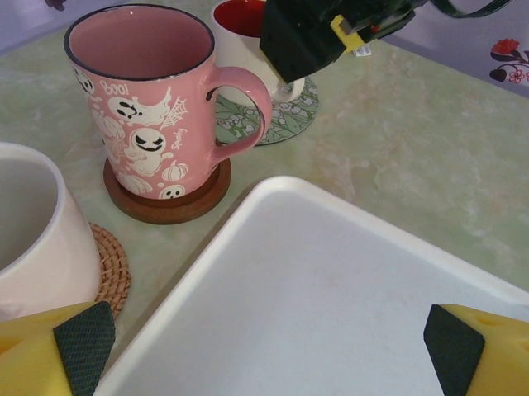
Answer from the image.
Input: What's the forward offset of the woven coaster at <111, 264> from the fingertips along the tool axis (mm)? Number only.
Output: 111
Input: What's the forward offset of the pink ghost mug at <149, 124> from the fingertips along the tool axis (mm)? Number only.
Output: 124
Input: What's the forward offset of the white mug at <33, 231> from the fingertips along the tool axis (mm)? Number only.
Output: 91
Input: What's the forward offset of the white tray at <331, 289> from the fingertips along the tool axis (mm)? Number only.
Output: 113
Input: From the wrist cam's point of view, where is the pink ghost mug at <149, 124> relative to the gripper's aim, horizontally and vertically (mm)? Number only. Count right and up as positive.
Output: [-74, 16]
